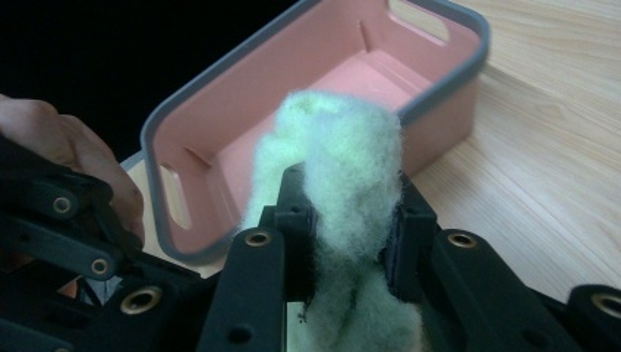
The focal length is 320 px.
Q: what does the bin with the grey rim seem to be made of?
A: plastic
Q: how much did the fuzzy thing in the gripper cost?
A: can't tell from a photo
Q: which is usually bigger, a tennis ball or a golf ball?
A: a tennis ball is bigger than a golf ball.
Q: closer to camera: the spot at (344, 147) or the pink bin at (441, 44)?
A: The spot at (344, 147)
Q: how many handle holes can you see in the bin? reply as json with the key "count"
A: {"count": 2}
